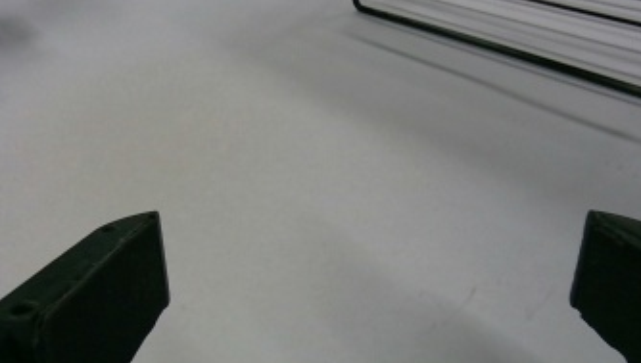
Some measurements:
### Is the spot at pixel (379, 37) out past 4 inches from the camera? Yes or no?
Yes

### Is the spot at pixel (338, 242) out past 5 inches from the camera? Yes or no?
Yes

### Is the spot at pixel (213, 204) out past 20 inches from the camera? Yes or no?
No

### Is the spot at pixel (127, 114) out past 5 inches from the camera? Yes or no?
Yes

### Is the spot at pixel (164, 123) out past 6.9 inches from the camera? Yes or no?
Yes

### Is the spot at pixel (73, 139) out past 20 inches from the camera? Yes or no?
No

